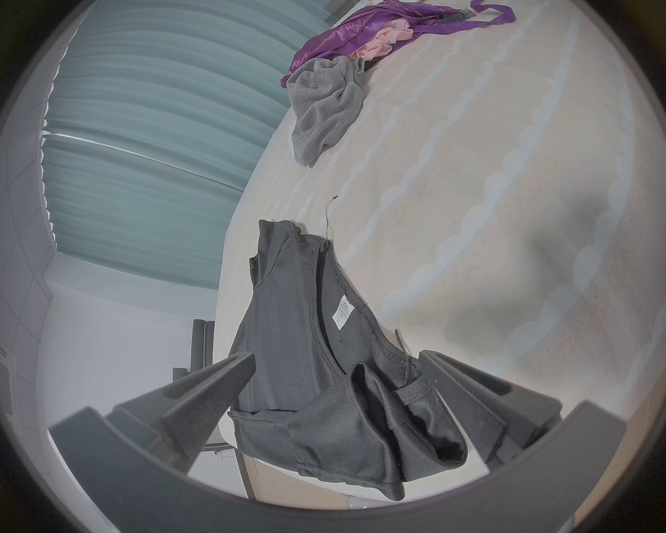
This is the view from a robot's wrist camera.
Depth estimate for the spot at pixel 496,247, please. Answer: I'd say 9.0 cm.
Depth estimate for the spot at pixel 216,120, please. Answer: I'd say 89.6 cm.
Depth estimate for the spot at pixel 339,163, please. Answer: I'd say 25.3 cm.
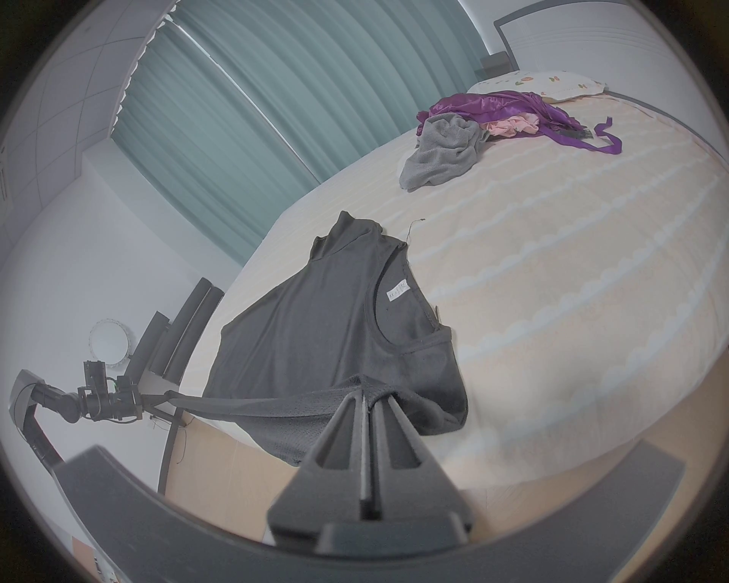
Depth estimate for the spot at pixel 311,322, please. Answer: I'd say 32.3 cm.
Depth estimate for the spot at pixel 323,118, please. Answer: I'd say 111.2 cm.
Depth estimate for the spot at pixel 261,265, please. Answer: I'd say 78.7 cm.
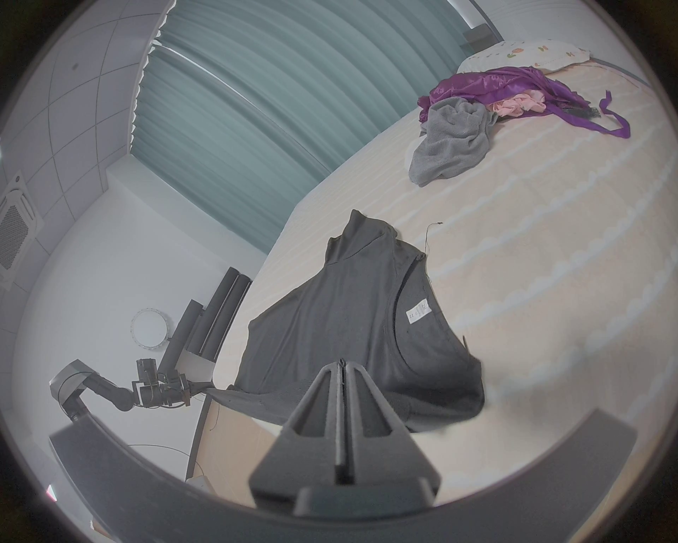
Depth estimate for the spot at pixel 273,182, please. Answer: I'd say 166.9 cm.
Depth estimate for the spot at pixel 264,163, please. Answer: I'd say 150.4 cm.
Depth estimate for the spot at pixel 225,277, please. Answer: I'd say 214.3 cm.
